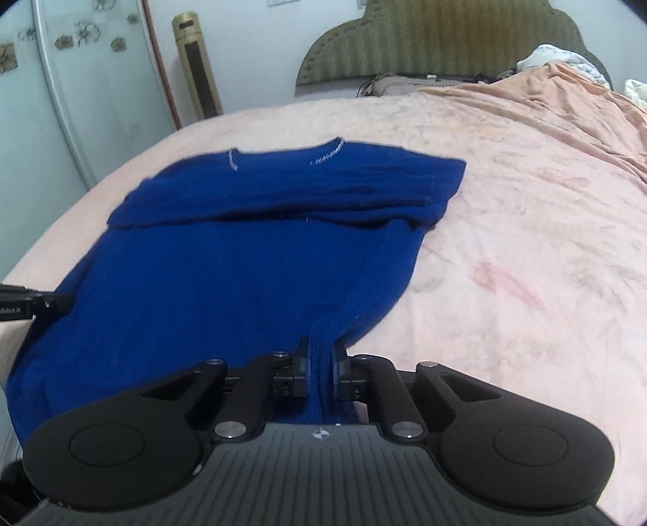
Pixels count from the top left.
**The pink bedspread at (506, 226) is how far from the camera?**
Roughly 23.2 centimetres.

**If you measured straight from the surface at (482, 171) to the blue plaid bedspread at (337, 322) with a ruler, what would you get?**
This photo doesn't show any blue plaid bedspread.

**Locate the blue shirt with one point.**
(226, 258)

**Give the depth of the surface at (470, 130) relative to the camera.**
Roughly 42.7 centimetres.

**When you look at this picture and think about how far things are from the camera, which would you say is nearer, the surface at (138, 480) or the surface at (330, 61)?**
The surface at (138, 480), I think.

